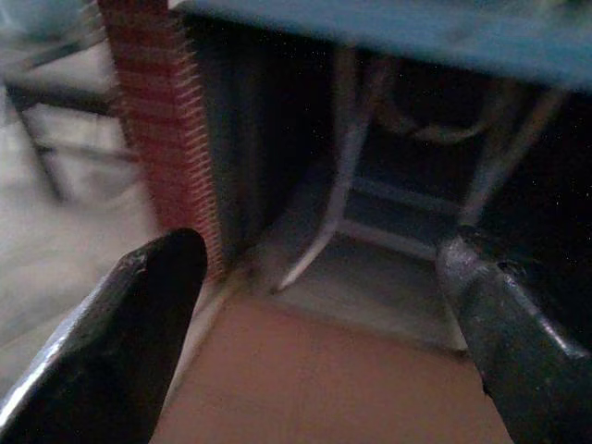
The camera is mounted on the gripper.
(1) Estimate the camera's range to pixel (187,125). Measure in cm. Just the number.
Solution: 66.8
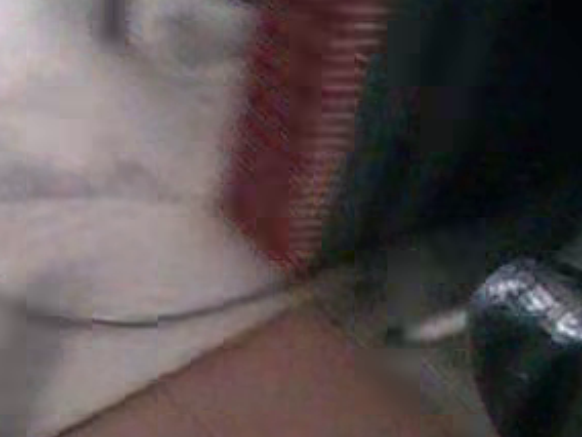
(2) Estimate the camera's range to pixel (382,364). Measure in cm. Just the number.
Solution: 101.3
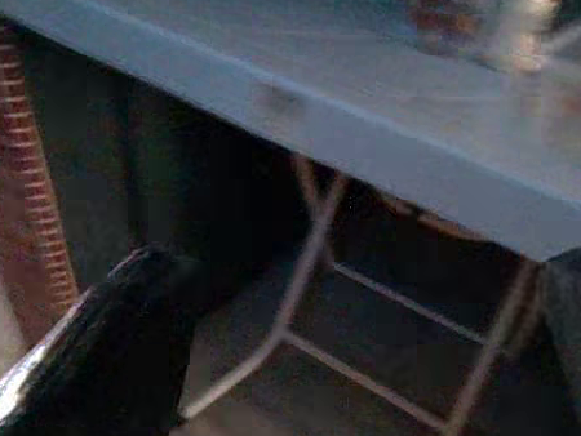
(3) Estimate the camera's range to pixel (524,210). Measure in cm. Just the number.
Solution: 25.7
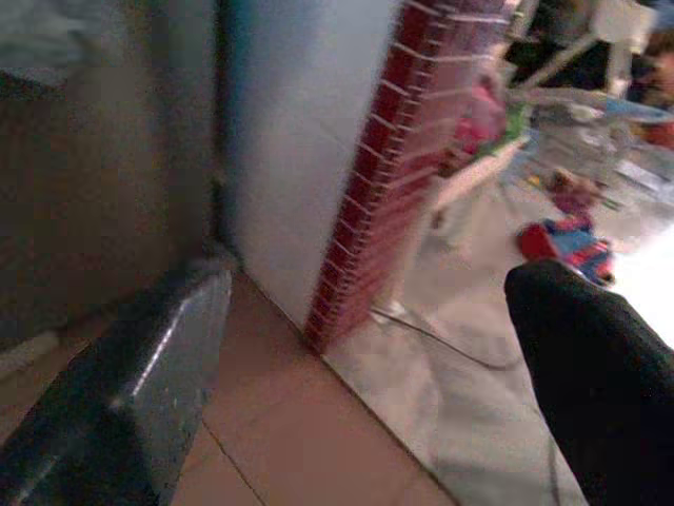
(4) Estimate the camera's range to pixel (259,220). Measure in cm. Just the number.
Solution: 91.1
